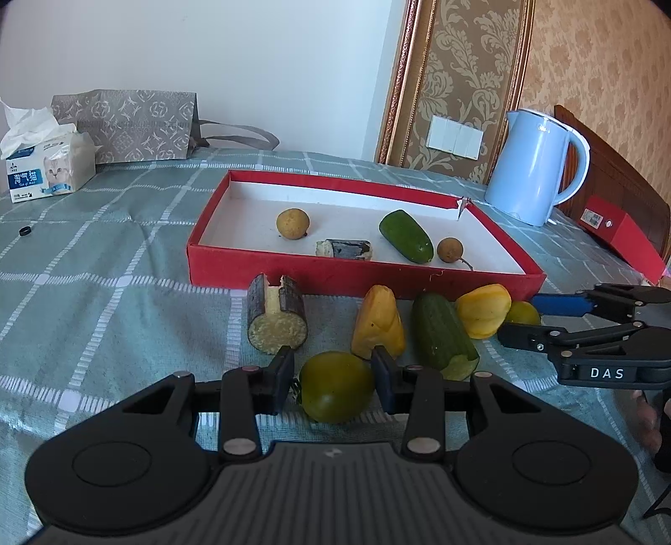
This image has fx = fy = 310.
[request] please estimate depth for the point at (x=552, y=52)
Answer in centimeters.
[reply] 65.2 centimeters, roughly.
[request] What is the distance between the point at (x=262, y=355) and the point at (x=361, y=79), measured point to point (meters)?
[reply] approx 0.782 meters
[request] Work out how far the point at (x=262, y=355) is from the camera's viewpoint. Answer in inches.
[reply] Looks like 6.7 inches.
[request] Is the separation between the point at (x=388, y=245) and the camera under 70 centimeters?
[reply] Yes
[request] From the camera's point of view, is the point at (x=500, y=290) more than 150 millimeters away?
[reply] Yes
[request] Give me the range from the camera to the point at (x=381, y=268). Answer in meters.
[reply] Its depth is about 0.214 meters.
